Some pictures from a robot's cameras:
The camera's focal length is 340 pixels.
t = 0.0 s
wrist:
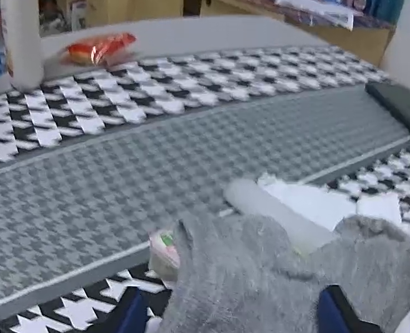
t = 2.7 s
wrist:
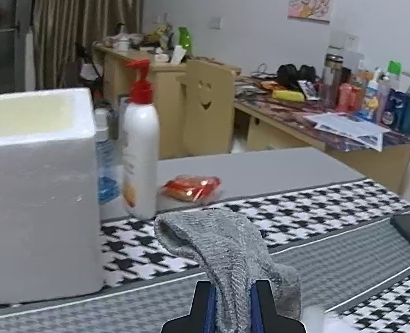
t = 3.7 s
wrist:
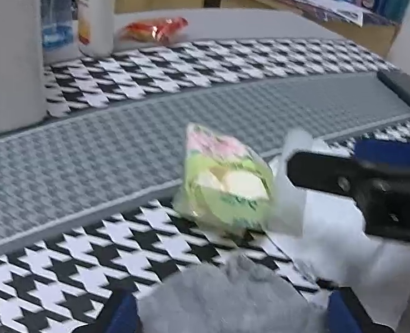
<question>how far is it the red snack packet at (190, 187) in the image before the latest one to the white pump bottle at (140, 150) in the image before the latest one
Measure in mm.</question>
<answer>It's about 116mm.</answer>
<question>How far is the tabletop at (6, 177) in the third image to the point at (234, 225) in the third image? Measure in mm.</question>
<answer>It's about 159mm.</answer>
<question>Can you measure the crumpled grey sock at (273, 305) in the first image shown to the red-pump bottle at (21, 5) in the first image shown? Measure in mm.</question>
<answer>Best guess: 306mm.</answer>
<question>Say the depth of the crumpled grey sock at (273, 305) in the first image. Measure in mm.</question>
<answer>Roughly 111mm from the viewpoint.</answer>
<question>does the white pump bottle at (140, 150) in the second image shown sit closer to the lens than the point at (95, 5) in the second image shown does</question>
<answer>yep</answer>
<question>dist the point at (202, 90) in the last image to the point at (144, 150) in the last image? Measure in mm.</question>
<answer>About 111mm apart.</answer>
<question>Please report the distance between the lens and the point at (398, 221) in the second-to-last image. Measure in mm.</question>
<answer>It's about 471mm away.</answer>
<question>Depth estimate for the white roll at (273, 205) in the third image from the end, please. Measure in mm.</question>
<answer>About 195mm.</answer>
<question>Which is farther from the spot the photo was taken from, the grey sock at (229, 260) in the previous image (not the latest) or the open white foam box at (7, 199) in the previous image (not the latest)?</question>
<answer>It would be the open white foam box.</answer>
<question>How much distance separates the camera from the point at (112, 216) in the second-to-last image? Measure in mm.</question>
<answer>Roughly 436mm from the viewpoint.</answer>
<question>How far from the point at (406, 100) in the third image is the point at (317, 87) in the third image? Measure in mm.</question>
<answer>Estimated: 143mm.</answer>
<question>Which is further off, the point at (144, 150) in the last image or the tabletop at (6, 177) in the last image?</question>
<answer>That would be the point at (144, 150) in the last image.</answer>
